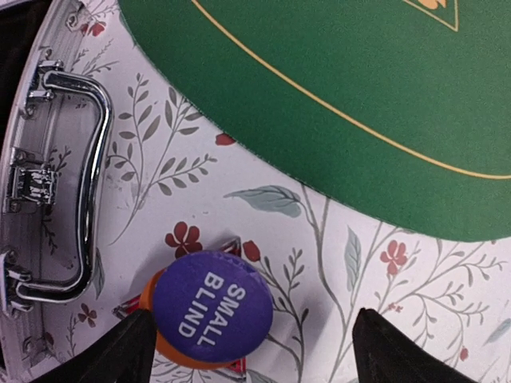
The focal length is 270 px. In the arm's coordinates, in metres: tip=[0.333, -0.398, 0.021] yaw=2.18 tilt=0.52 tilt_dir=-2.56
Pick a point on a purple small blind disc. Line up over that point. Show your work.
Purple small blind disc: at (211, 307)
Going straight down, the gripper lands at: (254, 325)
Error right in the image ≈ -0.016 m
Error up in the image ≈ 0.007 m
Image right, in the arm's axes = (cos(yaw), sin(yaw)) = (cos(2.18), sin(2.18)) = (-0.572, 0.820)
Image up, in the arm's axes = (-sin(yaw), cos(yaw)) = (-0.820, -0.572)
Move = error right × image right + error up × image up = -0.016 × (-0.572, 0.820) + 0.007 × (-0.820, -0.572) = (0.003, -0.017) m
Goal = tip + move = (0.333, -0.398) + (0.003, -0.017) = (0.336, -0.415) m
Distance to move = √(0.003² + (-0.017)²) = 0.017 m
Lined up already (within 0.02 m)? 0.017 < 0.02, so yes
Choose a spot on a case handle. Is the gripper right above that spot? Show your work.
Case handle: at (87, 183)
Going straight down, the gripper lands at: (254, 325)
Error right in the image ≈ -0.073 m
Error up in the image ≈ 0.055 m
Image right, in the arm's axes = (cos(yaw), sin(yaw)) = (cos(2.18), sin(2.18)) = (-0.572, 0.820)
Image up, in the arm's axes = (-sin(yaw), cos(yaw)) = (-0.820, -0.572)
Move = error right × image right + error up × image up = -0.073 × (-0.572, 0.820) + 0.055 × (-0.820, -0.572) = (-0.003, -0.091) m
Goal = tip + move = (0.333, -0.398) + (-0.003, -0.091) = (0.330, -0.489) m
Distance to move = √((-0.003)² + (-0.091)²) = 0.091 m
Lined up (within 0.02 m)? 0.091 ≥ 0.02, so no
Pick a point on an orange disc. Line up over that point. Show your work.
Orange disc: at (148, 305)
Going straight down, the gripper lands at: (254, 325)
Error right in the image ≈ -0.042 m
Error up in the image ≈ 0.006 m
Image right, in the arm's axes = (cos(yaw), sin(yaw)) = (cos(2.18), sin(2.18)) = (-0.572, 0.820)
Image up, in the arm's axes = (-sin(yaw), cos(yaw)) = (-0.820, -0.572)
Move = error right × image right + error up × image up = -0.042 × (-0.572, 0.820) + 0.006 × (-0.820, -0.572) = (0.019, -0.038) m
Goal = tip + move = (0.333, -0.398) + (0.019, -0.038) = (0.352, -0.436) m
Distance to move = √(0.019² + (-0.038)²) = 0.042 m
Lined up already (within 0.02 m)? 0.042 ≥ 0.02, so no
